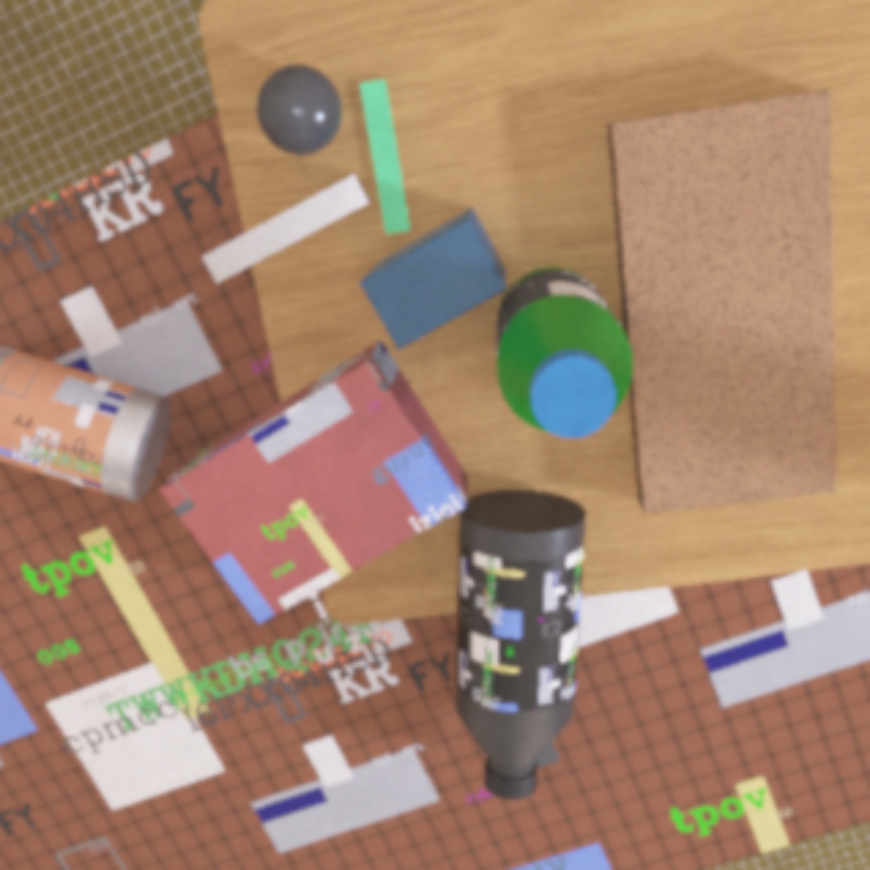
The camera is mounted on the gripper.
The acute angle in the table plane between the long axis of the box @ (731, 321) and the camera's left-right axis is 82°.
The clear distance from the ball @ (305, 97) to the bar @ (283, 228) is 1.9 centimeters.
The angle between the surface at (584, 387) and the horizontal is 0°.
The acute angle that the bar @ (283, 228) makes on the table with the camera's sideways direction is 27°.
